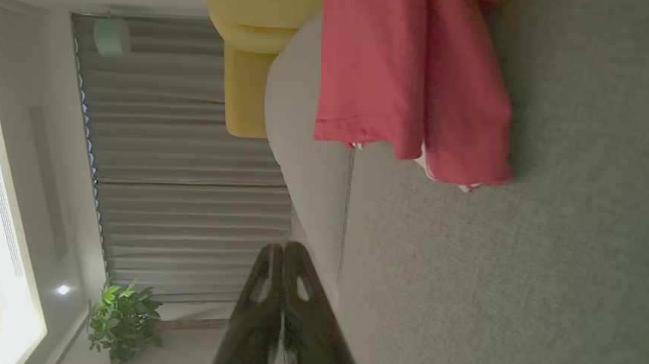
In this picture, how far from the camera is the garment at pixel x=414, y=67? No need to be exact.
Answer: 17 cm
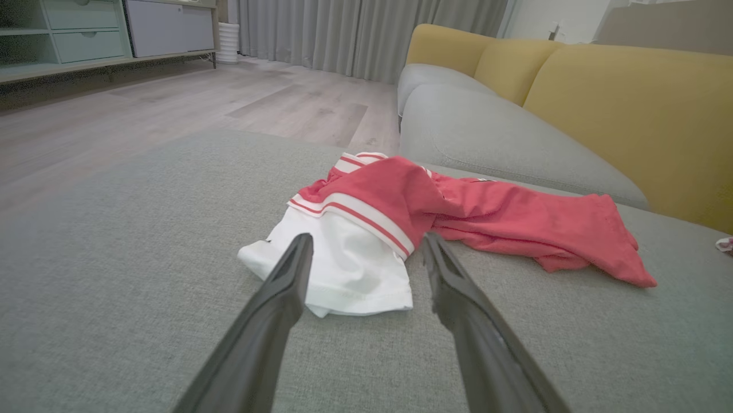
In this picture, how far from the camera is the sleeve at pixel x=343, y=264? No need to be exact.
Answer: 20 cm
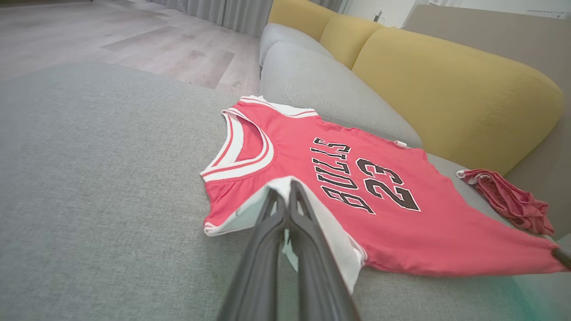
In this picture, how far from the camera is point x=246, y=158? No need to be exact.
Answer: 27 cm
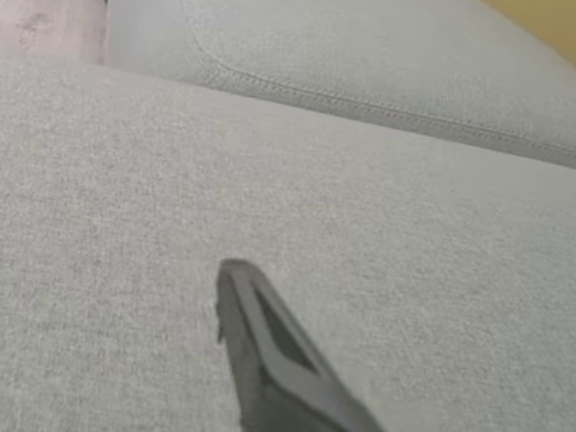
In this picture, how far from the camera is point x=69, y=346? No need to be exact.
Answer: 20 cm
